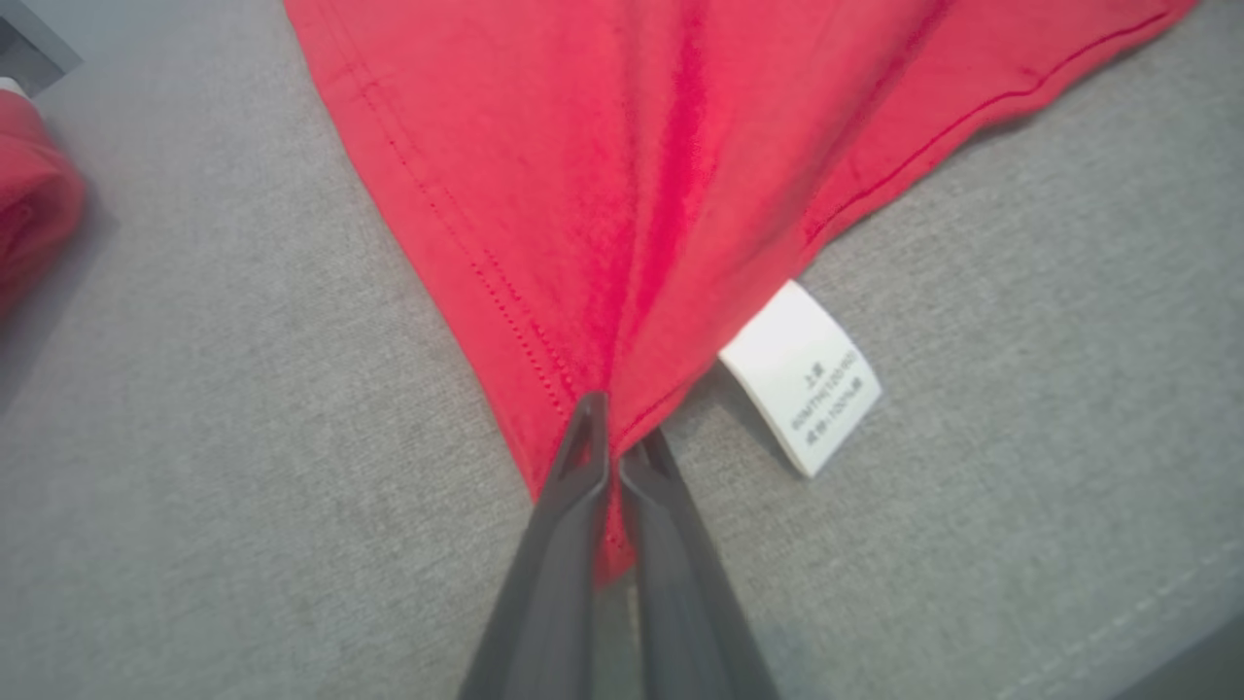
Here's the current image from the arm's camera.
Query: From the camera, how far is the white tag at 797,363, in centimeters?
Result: Its depth is about 9.4 cm.
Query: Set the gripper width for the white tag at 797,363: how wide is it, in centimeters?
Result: Somewhere near 3.0 cm.
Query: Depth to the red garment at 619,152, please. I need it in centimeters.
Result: It's 12.1 cm away.
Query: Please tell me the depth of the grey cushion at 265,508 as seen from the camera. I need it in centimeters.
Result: It's roughly 10.7 cm from the lens.
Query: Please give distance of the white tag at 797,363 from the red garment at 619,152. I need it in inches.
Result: About 2.7 in, straight-line.
